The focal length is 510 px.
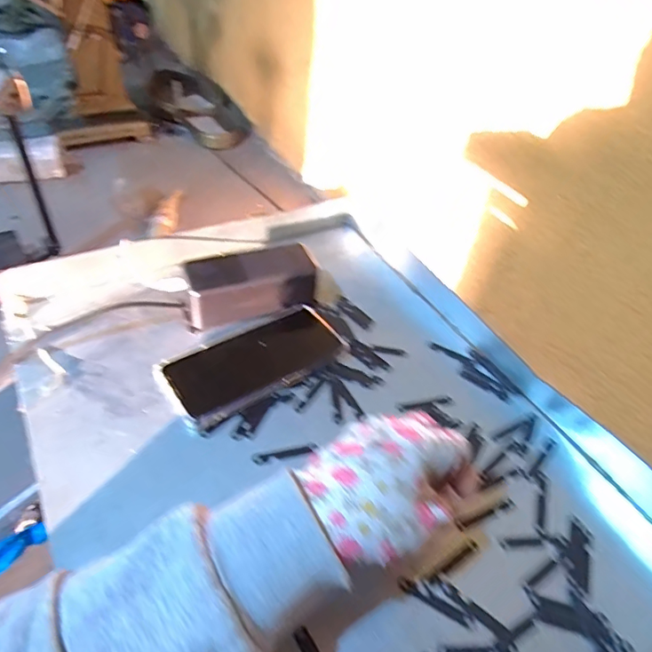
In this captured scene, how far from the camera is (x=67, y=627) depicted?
0.242 m

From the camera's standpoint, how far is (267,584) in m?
0.252

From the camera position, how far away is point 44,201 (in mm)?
2160

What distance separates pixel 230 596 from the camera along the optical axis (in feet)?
0.804

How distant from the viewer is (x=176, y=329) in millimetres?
497

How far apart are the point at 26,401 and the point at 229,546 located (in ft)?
0.863

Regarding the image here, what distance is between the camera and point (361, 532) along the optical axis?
0.874 ft

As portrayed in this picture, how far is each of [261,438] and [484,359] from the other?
23.1cm

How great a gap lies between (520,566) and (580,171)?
1019mm

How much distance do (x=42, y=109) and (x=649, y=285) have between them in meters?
2.338

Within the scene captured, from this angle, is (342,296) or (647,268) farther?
(647,268)

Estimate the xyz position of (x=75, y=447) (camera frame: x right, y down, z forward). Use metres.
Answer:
(-0.194, 0.094, 0.396)

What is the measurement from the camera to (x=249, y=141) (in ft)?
7.741

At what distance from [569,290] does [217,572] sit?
1249 mm

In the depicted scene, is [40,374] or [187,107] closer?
[40,374]

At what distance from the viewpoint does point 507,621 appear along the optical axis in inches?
13.10

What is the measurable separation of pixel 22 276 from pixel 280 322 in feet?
0.815

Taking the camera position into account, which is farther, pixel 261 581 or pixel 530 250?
pixel 530 250

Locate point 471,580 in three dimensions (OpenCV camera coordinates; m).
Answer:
(0.099, 0.173, 0.348)

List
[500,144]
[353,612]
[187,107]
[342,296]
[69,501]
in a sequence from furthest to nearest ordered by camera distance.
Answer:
[187,107] > [500,144] > [342,296] > [69,501] > [353,612]

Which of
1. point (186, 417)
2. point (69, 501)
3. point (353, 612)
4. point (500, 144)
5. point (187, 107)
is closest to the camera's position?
point (353, 612)

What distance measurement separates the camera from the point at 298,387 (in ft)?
1.494

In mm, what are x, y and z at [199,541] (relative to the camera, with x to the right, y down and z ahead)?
(-63, 107, 254)
